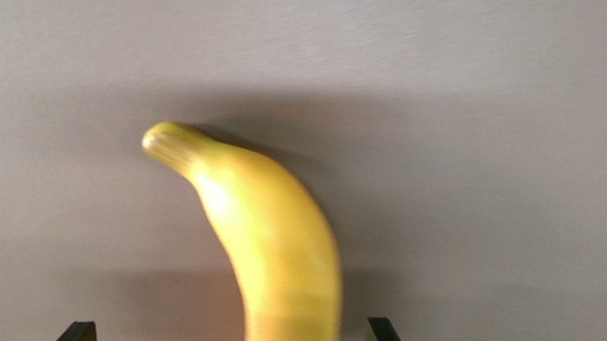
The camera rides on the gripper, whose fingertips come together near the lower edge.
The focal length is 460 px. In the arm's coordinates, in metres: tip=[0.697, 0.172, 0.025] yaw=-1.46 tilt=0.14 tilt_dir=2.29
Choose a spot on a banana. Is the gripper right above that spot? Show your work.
Banana: pixel (277, 271)
Going straight down, the gripper lands at: (238, 315)
Offset right in the picture ≈ 0.015 m
Offset up in the picture ≈ 0.019 m
Picture right, in the arm's axes = (cos(yaw), sin(yaw)) = (cos(-1.46), sin(-1.46)) = (0.111, -0.994)
Picture up, in the arm's axes = (-sin(yaw), cos(yaw)) = (0.994, 0.111)
Move = offset right * picture right + offset up * picture up = 0.015 * (0.111, -0.994) + 0.019 * (0.994, 0.111) = (0.021, -0.013) m
New position = tip + move = (0.697, 0.172) + (0.021, -0.013) = (0.718, 0.159) m
Distance to move = sqrt(0.021^2 + (-0.013)^2) = 0.025 m
Lined up (within 0.02 m)? 0.025 >= 0.02, so no
